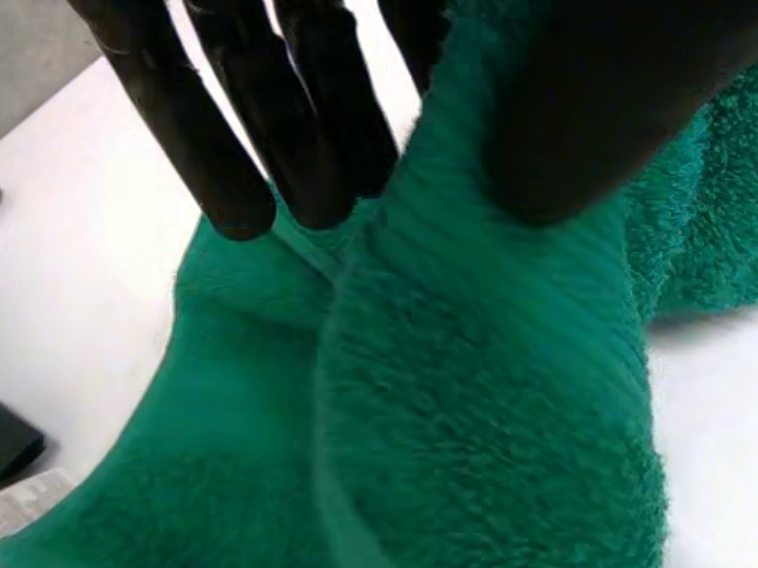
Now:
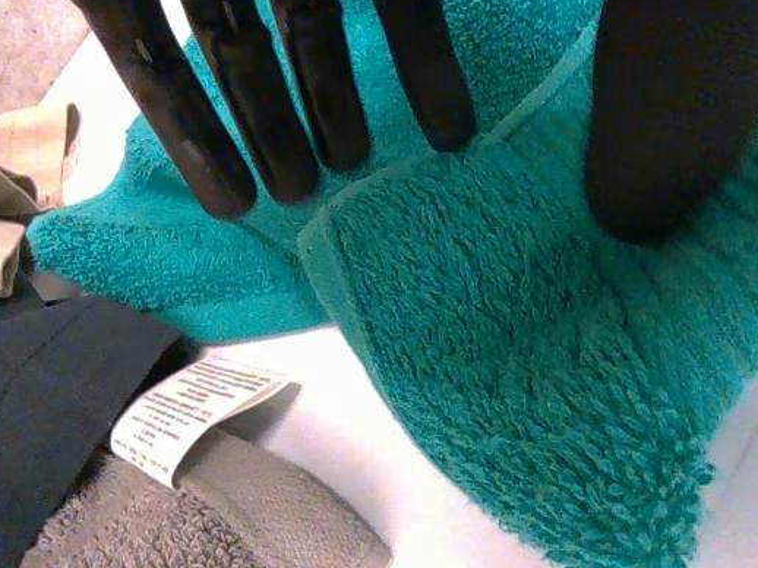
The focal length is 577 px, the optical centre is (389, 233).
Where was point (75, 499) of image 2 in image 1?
out of view
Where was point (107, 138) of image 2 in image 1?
[20, 229]
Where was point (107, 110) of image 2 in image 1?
[27, 201]
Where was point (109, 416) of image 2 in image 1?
out of view
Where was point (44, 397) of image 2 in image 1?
out of view
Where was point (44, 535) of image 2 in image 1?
out of view
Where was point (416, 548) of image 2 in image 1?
out of view
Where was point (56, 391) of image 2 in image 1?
out of view
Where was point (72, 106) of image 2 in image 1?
out of view
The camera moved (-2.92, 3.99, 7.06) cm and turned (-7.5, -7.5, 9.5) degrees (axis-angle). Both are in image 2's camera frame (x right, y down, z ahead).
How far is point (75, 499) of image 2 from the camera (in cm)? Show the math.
Match in image 1: out of view, so can't triangulate
Depth ≈ 16.5 cm
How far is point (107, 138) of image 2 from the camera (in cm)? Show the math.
Match in image 1: (20, 229)
Lens distortion: small
Corrected for the turn = (20, 229) rotated by (7.5, 7.5, -9.5) degrees = (116, 207)
Parallax in y = 207 - 138 = 69 px
Pixels from centre = 207 - 233 = -26 px
Depth = (focal length × move down - pixels from centre × move ahead) / parallax = (577 × 3.99 - (-26) × 7.06) / 69 = (2302.23 - (-183.56)) / 69 = 2485.79 / 69 = 36.0 cm
